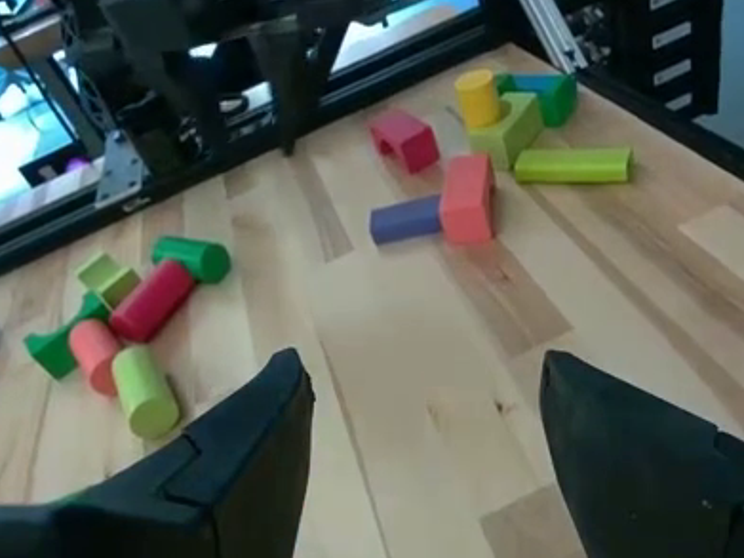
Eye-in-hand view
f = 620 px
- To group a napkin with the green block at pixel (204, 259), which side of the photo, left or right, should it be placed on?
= left
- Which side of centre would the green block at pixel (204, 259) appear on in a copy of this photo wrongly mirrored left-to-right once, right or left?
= right
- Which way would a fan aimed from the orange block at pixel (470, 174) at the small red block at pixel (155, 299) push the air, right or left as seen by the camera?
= left
